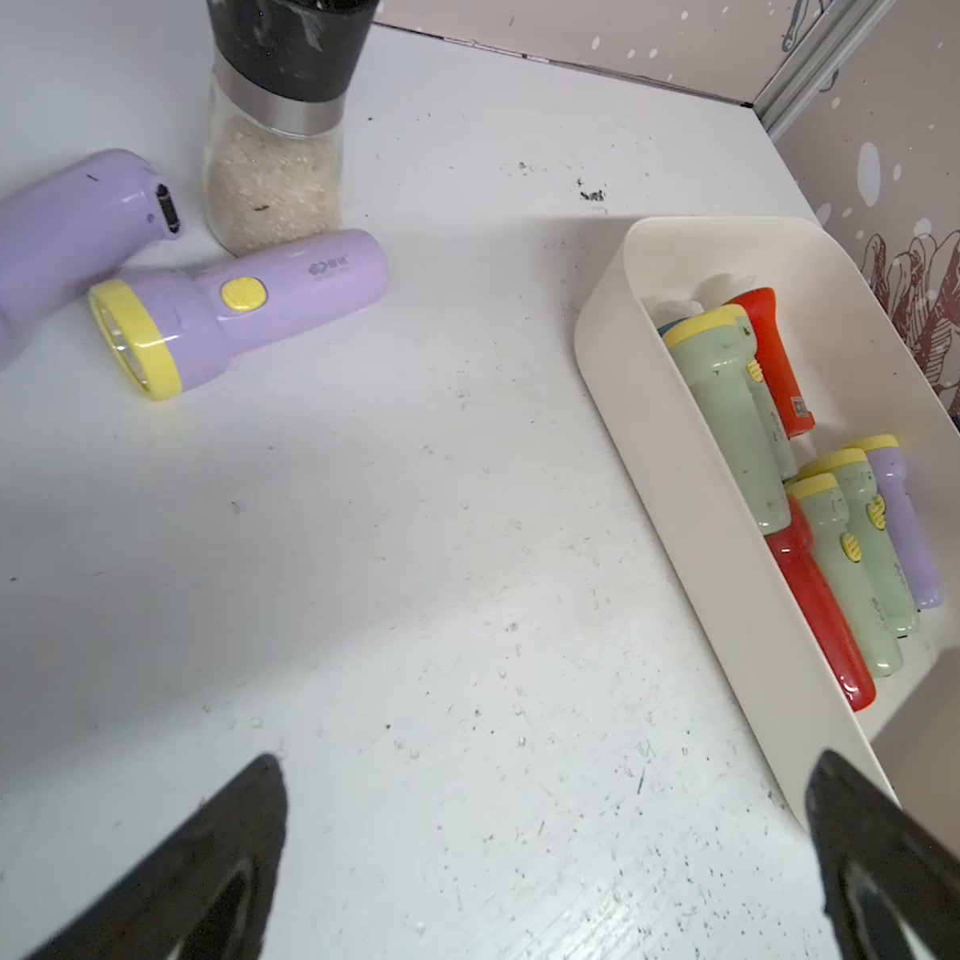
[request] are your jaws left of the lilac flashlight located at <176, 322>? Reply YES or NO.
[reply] NO.
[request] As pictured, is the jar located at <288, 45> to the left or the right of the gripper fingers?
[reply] left
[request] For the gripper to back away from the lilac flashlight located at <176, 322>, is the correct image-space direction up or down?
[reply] down
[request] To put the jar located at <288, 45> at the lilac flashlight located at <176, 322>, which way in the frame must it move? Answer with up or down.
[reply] down
